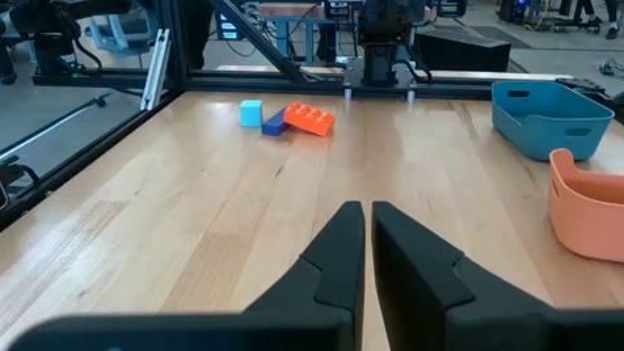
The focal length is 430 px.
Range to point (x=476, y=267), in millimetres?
Close to 70mm.
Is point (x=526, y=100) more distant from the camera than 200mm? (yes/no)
yes
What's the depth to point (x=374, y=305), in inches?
Maybe 12.0in.
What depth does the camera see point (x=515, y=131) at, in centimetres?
It's 52.3cm away.
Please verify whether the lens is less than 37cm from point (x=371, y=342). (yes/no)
yes
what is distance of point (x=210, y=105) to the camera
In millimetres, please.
The depth is 695mm.
